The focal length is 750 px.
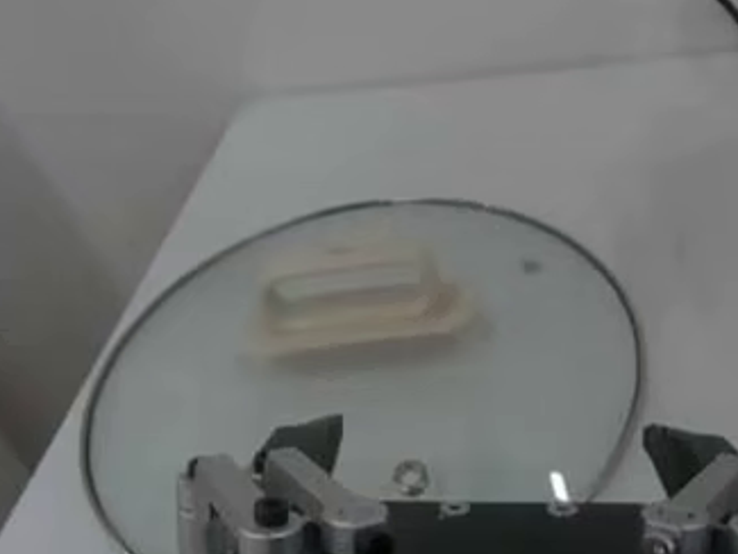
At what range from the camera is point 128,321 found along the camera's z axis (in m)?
0.452

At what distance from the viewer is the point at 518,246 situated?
1.453ft

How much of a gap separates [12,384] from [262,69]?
528 millimetres

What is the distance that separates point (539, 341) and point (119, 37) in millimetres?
473

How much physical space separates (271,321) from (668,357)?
0.650ft

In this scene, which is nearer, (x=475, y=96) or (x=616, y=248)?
(x=616, y=248)

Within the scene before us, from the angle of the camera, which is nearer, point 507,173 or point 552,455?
point 552,455

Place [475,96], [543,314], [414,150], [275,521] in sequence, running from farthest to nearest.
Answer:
[475,96] → [414,150] → [543,314] → [275,521]

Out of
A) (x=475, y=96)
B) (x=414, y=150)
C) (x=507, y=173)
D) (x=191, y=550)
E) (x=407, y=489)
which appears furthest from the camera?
(x=475, y=96)

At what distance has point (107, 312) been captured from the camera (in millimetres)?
856

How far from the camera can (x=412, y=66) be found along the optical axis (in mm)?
650

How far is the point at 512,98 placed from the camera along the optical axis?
605mm

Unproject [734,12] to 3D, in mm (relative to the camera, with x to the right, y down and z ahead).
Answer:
(309, -223, 592)

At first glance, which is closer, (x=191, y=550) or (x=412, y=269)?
(x=191, y=550)

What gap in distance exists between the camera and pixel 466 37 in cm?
62.9

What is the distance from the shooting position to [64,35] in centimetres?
66.1

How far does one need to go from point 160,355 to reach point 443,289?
161 millimetres

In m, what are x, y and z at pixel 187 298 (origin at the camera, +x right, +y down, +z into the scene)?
(-0.105, 0.012, 0.457)

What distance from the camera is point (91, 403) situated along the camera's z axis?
0.399 m

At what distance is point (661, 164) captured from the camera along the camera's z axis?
0.493 m

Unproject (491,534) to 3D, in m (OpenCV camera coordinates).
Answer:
(0.027, 0.055, 0.160)

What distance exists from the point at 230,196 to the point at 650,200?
0.293m

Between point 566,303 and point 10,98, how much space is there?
0.555 metres
